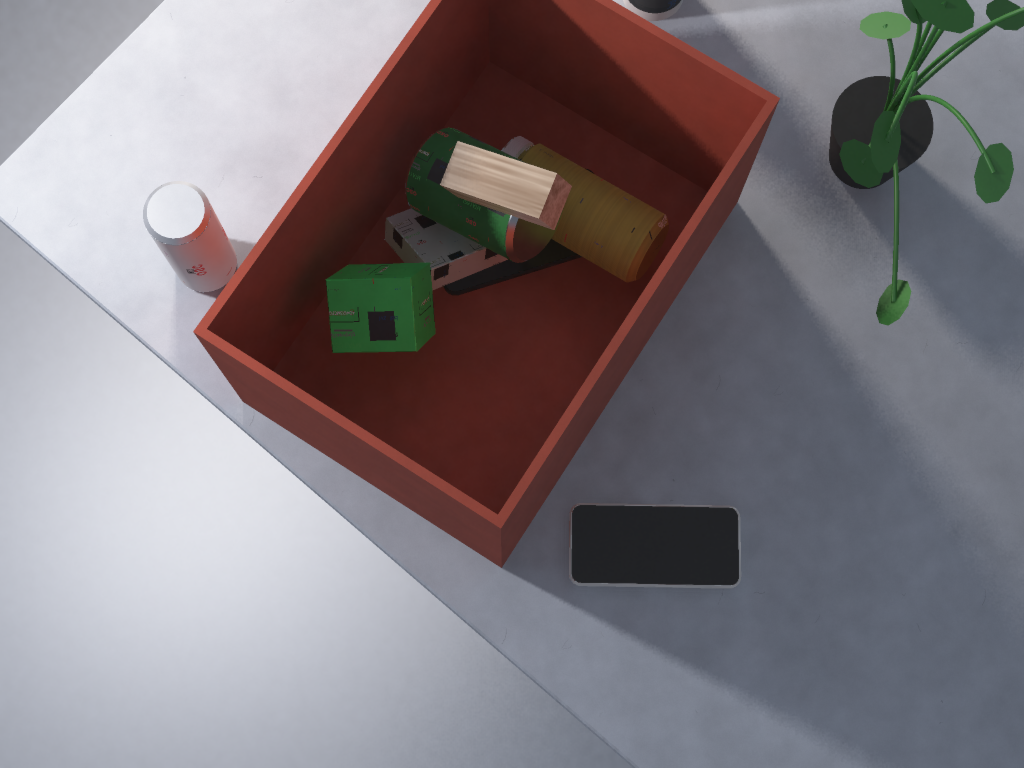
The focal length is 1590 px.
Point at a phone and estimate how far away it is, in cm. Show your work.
Pixel: (654, 545)
Opposite edges: (569, 544), (740, 547)
Apparent size = sqrt((740 - 569)^2 + (547 - 544)^2) = 171 px
True size: about 14.1 cm
Depth = focal length * true size / apparent size = 1590 * 14.1 / 171 = 131.1 cm
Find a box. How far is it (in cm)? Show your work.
Pixel: (380, 307)
Opposite edges: (328, 309), (433, 306)
Apparent size = sqrt((433 - 328)^2 + (309 - 306)^2) = 105 px
True size: about 8.7 cm
Depth = focal length * true size / apparent size = 1590 * 8.7 / 105 = 131.7 cm
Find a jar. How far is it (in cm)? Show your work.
Pixel: (599, 216)
Opposite edges: (557, 241), (594, 175)
Apparent size = sqrt((594 - 557)^2 + (241 - 175)^2) = 76 px
True size: about 6.2 cm
Depth = focal length * true size / apparent size = 1590 * 6.2 / 76 = 129.7 cm
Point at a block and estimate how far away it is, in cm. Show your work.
Pixel: (506, 185)
Opposite edges: (448, 165), (564, 204)
Apparent size = sqrt((564 - 448)^2 + (204 - 165)^2) = 122 px
True size: about 9.3 cm
Depth = focal length * true size / apparent size = 1590 * 9.3 / 122 = 121.2 cm
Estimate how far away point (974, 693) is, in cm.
128.4
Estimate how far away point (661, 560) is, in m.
1.30
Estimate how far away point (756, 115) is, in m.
1.20
